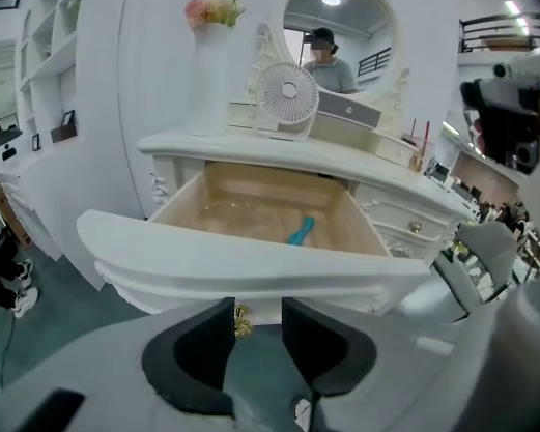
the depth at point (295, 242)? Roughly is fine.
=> Depth: 0.26 metres.
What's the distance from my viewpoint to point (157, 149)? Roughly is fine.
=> It's roughly 0.27 metres from the lens.
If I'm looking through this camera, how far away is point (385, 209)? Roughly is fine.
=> Maybe 0.34 metres.
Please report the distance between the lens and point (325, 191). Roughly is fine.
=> Depth: 0.37 metres.
